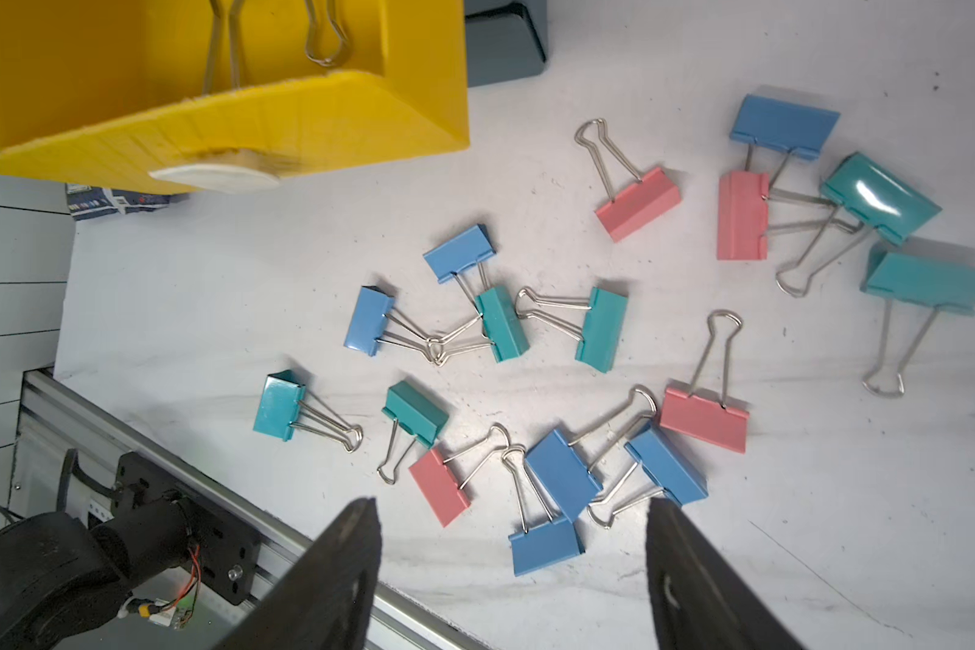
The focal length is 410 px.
**Counting pixel columns from the left edge, does the pink binder clip at (695,415) sit in a lower-numbered column than the blue clip at (464,250)?**
no

**Hit the pink binder clip at (695,415) sideways toward the farthest side edge of the frame. Which way is that, left or right?**
left

